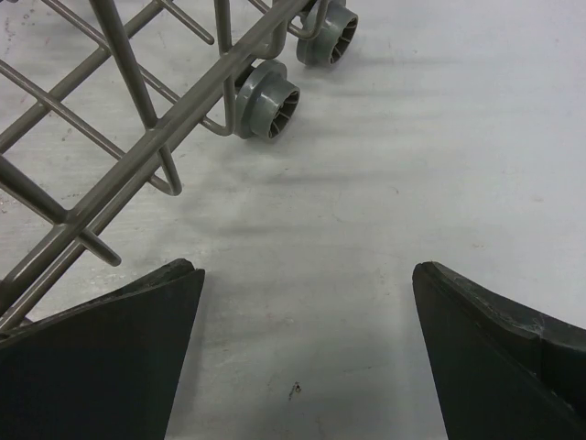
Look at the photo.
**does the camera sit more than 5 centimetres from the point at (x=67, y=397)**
yes

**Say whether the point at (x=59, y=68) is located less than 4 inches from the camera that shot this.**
no

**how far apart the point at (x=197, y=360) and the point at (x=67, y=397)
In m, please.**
0.087 metres

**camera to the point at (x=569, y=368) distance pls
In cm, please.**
6.0 centimetres

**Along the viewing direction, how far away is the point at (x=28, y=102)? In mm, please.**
181 millimetres

